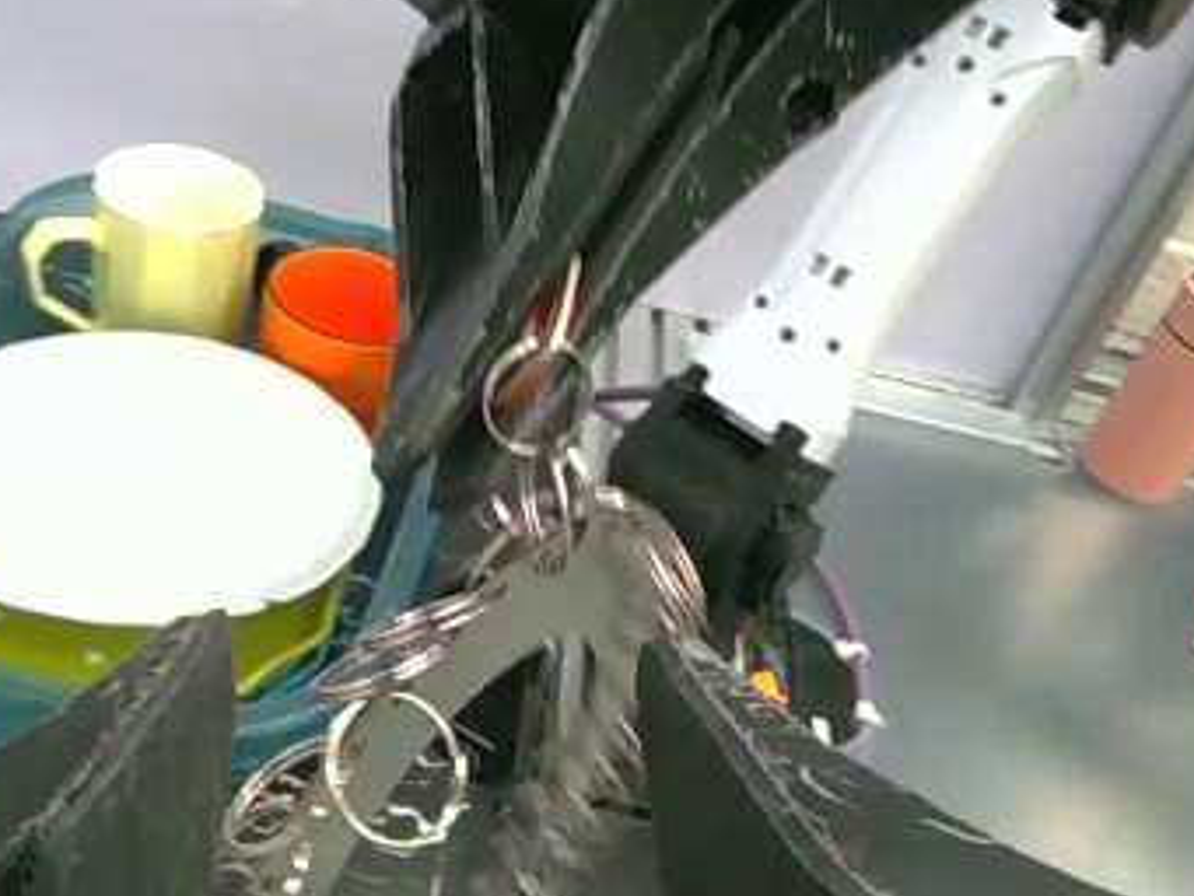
Q1. Going by the picture, should the yellow cup be shifted right or left to make it less off-centre?
A1. right

Q2. With x increasing rightward, is the step dx from the yellow cup to the image centre positive?
A2. yes

